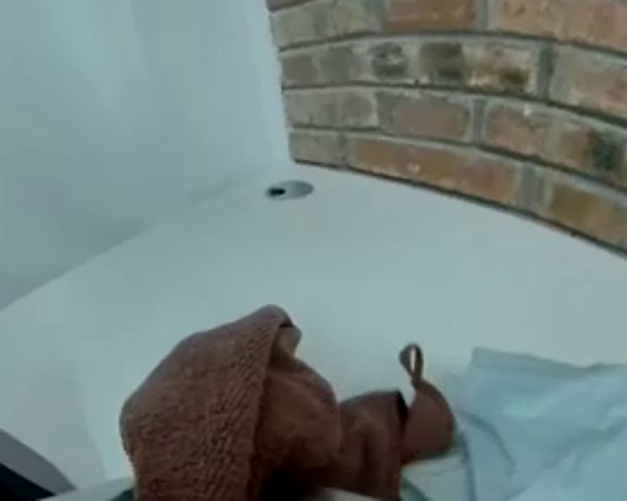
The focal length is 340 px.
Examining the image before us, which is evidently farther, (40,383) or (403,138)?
(403,138)

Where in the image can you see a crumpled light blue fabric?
(575, 458)

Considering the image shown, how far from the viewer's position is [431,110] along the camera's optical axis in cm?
42.2

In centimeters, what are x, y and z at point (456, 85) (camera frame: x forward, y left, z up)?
(38.9, -16.4, 18.2)

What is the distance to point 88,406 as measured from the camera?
19.6 cm

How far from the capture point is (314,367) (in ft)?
0.754

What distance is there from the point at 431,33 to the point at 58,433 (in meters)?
0.523

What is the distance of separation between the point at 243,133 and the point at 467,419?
0.489m

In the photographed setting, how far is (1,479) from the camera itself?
0.308 ft

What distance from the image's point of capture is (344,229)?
0.396 metres

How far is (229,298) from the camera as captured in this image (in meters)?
0.300

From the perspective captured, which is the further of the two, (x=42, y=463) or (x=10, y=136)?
(x=10, y=136)

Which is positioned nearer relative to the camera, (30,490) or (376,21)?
(30,490)

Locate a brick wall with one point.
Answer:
(609, 14)

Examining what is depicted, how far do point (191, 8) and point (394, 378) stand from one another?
0.509 meters

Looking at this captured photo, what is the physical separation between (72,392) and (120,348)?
0.182 feet

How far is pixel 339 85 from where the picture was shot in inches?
19.13

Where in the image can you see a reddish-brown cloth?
(220,449)

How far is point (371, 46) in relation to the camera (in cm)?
43.0

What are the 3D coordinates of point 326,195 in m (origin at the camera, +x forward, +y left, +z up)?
(0.480, -0.018, 0.073)
